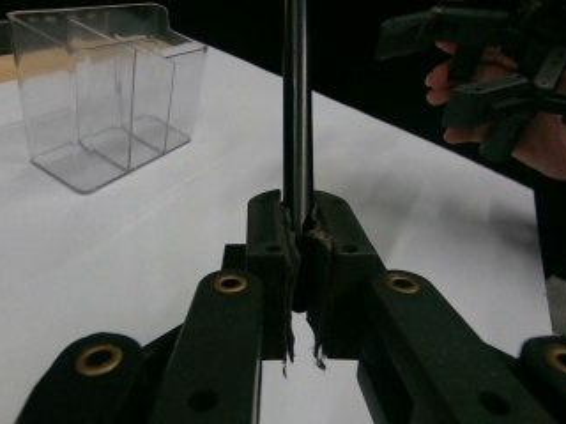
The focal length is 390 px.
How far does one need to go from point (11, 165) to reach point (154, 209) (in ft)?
0.354

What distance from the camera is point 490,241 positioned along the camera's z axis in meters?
0.363

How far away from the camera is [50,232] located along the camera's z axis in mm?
226

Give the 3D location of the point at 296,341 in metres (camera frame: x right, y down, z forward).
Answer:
(0.007, 0.074, 0.219)

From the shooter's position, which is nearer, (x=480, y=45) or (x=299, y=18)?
(x=299, y=18)

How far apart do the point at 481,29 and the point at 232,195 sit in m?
0.208

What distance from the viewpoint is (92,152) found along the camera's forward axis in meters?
0.247

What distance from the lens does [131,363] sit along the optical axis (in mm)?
55

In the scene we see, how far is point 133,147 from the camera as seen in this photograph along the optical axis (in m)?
0.280

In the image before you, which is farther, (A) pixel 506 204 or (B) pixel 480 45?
(A) pixel 506 204

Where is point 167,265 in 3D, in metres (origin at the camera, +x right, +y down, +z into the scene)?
(-0.072, 0.033, 0.233)

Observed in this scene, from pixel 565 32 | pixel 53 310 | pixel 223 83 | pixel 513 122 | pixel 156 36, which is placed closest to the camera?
pixel 53 310

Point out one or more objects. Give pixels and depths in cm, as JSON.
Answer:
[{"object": "organiser", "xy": [105, 98], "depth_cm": 23.2}, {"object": "rod", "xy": [296, 105], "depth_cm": 10.1}]

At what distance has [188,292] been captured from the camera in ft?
0.731

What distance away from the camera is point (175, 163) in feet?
1.044

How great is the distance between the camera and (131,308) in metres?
0.204

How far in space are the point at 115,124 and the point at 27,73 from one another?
58 millimetres

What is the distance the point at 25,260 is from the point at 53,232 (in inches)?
1.03
